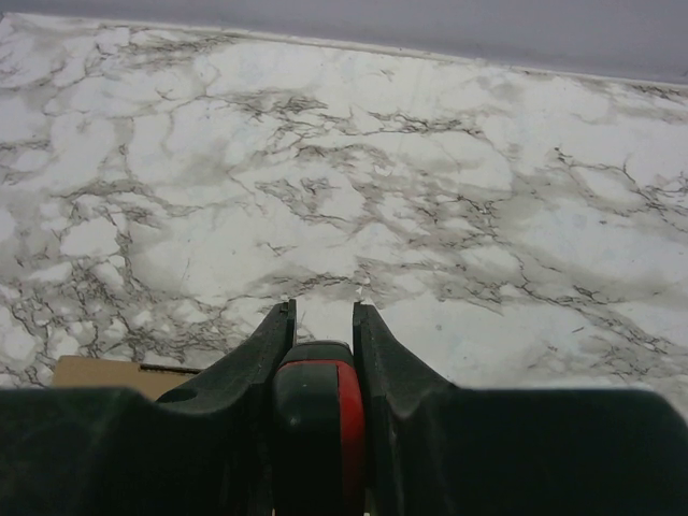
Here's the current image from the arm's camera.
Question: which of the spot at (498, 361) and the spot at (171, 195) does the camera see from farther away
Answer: spot at (171, 195)

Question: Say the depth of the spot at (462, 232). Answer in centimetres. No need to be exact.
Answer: 33

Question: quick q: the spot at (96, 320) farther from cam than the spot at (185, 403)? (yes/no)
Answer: yes

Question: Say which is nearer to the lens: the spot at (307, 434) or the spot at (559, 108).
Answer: spot at (307, 434)

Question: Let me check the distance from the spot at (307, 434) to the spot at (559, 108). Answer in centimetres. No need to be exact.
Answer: 38

